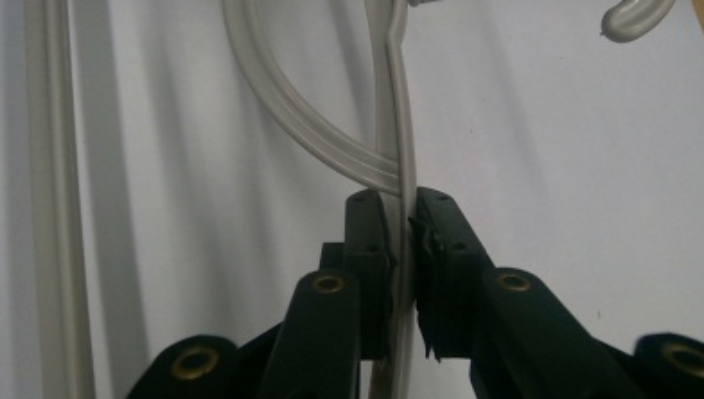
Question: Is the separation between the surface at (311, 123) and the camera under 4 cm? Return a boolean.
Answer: False

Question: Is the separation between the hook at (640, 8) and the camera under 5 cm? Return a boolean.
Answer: False

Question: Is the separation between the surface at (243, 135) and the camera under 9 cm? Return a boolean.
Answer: False

